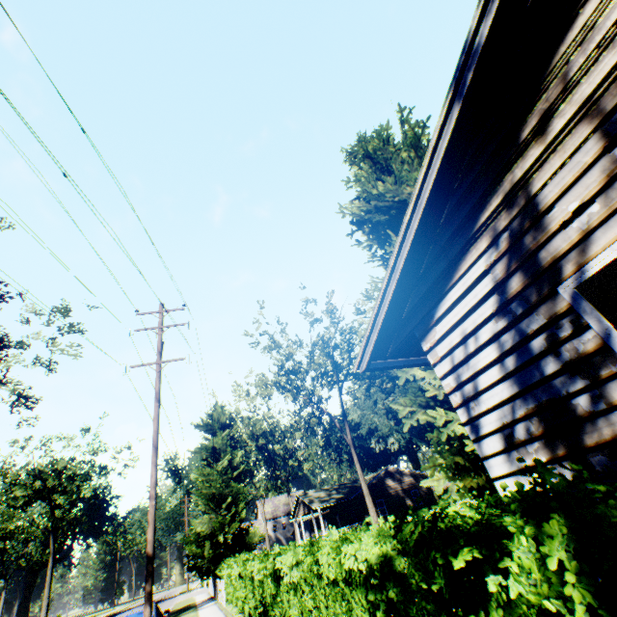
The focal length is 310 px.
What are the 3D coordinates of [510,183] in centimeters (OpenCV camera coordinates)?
(240, -149, 367)

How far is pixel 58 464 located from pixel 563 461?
53.0 meters

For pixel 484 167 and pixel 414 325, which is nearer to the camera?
pixel 484 167

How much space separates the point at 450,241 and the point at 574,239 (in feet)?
5.14

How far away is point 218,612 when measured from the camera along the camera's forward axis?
1692cm

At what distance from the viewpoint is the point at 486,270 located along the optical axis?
13.1 ft

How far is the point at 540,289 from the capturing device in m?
3.38

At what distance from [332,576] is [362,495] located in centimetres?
3585

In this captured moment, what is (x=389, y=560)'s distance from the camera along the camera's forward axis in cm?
360

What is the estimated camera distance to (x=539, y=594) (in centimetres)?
178

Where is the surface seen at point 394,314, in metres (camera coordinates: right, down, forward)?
(1.52, 0.11, 5.44)

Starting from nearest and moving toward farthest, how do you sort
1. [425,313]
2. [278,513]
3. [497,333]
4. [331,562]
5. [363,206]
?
1. [497,333]
2. [425,313]
3. [331,562]
4. [363,206]
5. [278,513]

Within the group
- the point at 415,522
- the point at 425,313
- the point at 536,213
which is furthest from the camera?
the point at 425,313

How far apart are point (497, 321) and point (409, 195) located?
11458 millimetres

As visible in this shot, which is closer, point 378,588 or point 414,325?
point 378,588

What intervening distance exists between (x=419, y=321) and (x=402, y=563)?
323 centimetres

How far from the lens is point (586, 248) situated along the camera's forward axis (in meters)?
2.98

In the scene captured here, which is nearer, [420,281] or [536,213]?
[536,213]

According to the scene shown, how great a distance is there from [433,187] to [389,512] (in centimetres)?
4110

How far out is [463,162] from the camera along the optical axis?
4.26 m

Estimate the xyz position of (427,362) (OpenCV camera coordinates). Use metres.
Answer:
(2.45, 1.12, 6.34)

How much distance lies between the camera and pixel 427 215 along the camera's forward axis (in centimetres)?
454

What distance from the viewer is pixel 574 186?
3070 millimetres
